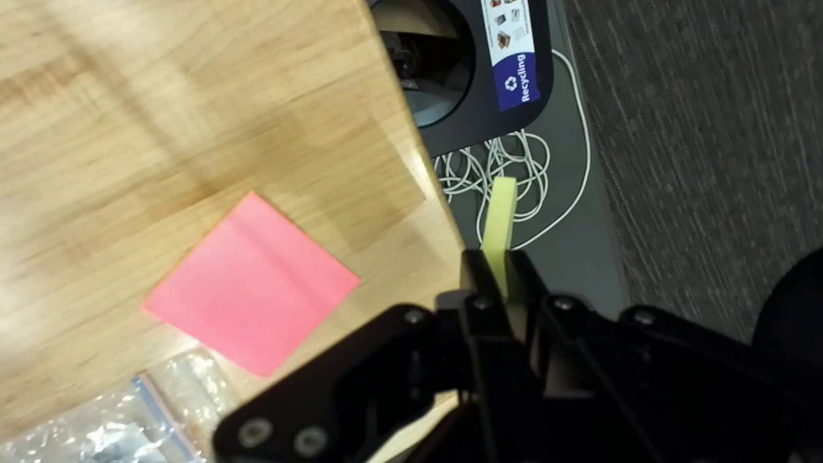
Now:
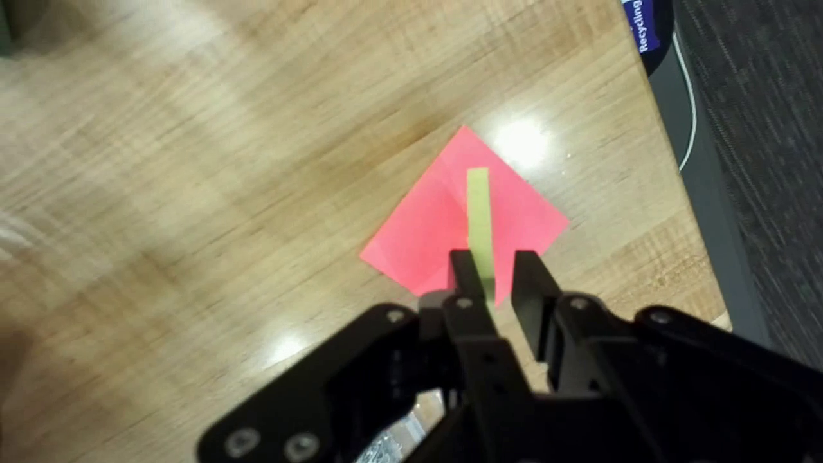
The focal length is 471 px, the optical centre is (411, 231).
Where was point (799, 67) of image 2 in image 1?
[679, 122]
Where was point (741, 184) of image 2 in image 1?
[626, 222]
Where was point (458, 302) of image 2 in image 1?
on the gripper
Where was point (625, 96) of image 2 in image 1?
[407, 174]
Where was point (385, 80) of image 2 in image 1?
[165, 144]
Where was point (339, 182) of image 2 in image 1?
[116, 234]
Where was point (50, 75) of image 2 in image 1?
out of view
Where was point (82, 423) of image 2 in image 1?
out of view
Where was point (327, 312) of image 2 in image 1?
[105, 356]
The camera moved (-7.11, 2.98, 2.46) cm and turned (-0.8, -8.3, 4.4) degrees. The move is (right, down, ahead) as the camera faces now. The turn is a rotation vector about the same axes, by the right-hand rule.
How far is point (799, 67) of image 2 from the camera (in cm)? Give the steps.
Match in image 1: (679, 122)
Lens distortion: small
Without the rotation = (679, 122) rotated by (0.8, 8.3, -4.4) degrees = (769, 78)
Disparity in x = 769 − 799 = -30 px
Pixels from centre = 769 − 411 = 358 px
Depth = (focal length × move right − pixels from centre × move ahead) / disparity = (471 × (-7.11) − 358 × 2.46) / (-30) = (-3348.81 − 880.68) / (-30) = -4229.49 / (-30) = 141.0 cm
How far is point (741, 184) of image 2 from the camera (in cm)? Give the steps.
Match in image 1: (626, 222)
Lens distortion: small
Without the rotation = (626, 222) rotated by (0.8, 8.3, -4.4) degrees = (713, 194)
Disparity in x = 713 − 741 = -28 px
Pixels from centre = 713 − 411 = 302 px
Depth = (focal length × move right − pixels from centre × move ahead) / disparity = (471 × (-7.11) − 302 × 2.46) / (-28) = (-3348.81 − 742.92) / (-28) = -4091.73 / (-28) = 146.1 cm
